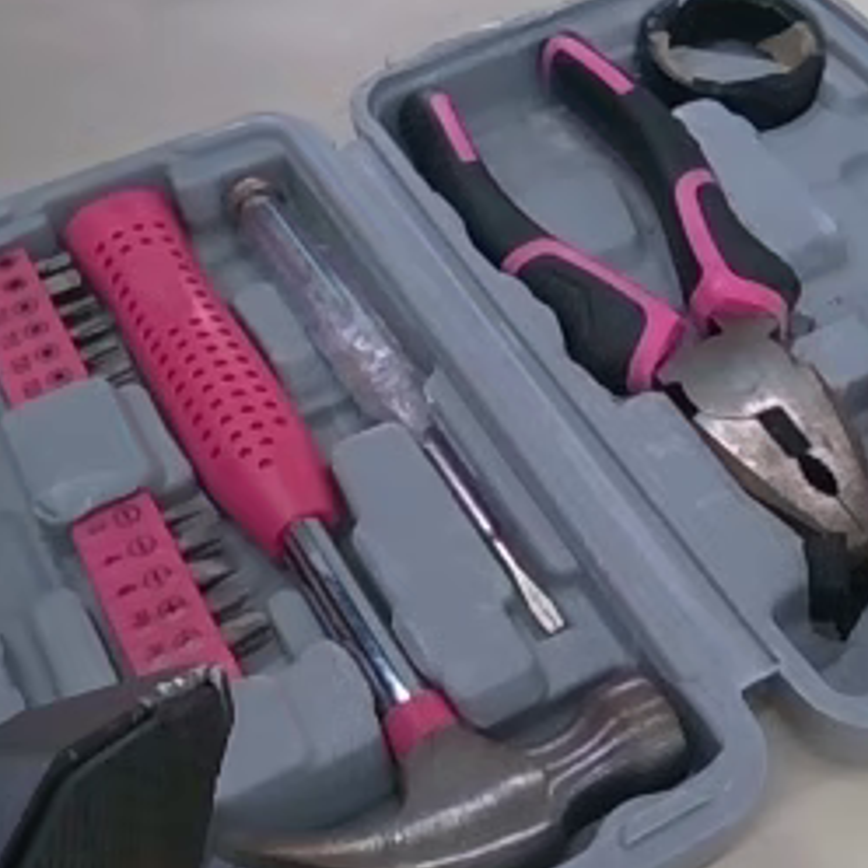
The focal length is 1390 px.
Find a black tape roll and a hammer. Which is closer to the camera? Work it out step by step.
Black tape roll: pixel (715, 12), depth: about 34.4 cm
Hammer: pixel (491, 813), depth: about 21.6 cm
Compare the depths: 21.6 < 34.4
Closer: hammer
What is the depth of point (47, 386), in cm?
26.9
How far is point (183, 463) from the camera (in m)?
0.26
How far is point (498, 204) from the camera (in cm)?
30.0
